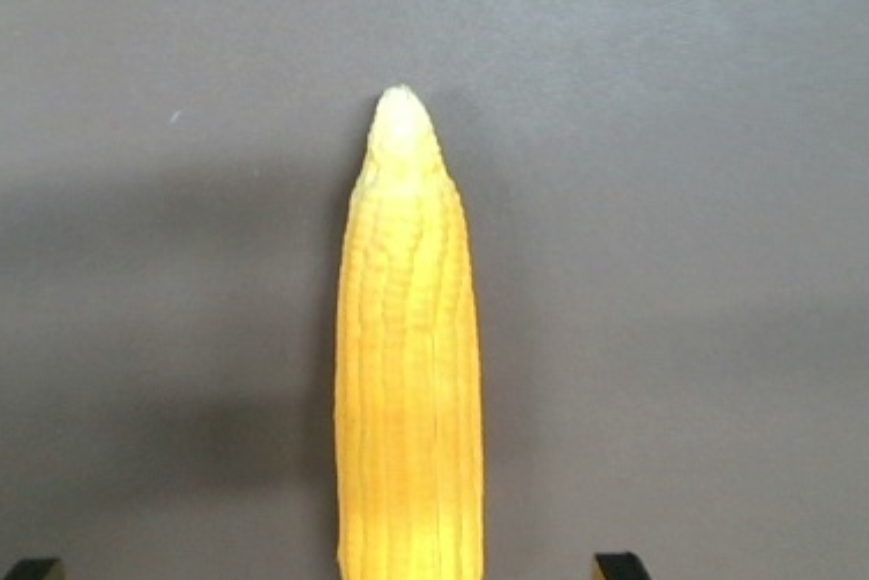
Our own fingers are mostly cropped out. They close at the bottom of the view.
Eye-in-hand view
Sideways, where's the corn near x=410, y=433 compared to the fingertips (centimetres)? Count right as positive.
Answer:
+1.7
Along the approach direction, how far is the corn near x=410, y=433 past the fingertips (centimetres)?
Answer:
10.7
